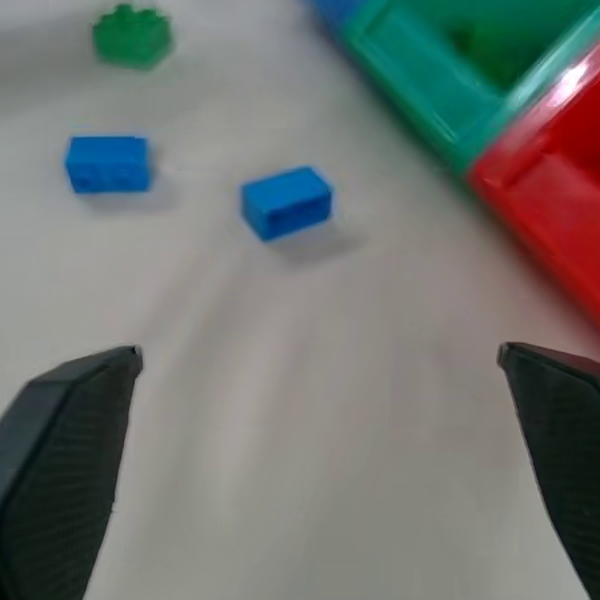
Question: Determine whether the green block @ (x=132, y=39) or the blue block @ (x=292, y=200) is closer to the camera.
Answer: The blue block

Question: Give me the longest visible dimension of the blue block @ (x=292, y=200). Answer in cm.
Answer: 3.5 centimetres

Question: the blue block @ (x=292, y=200) how wide
Answer in cm.
Answer: 2.3 centimetres

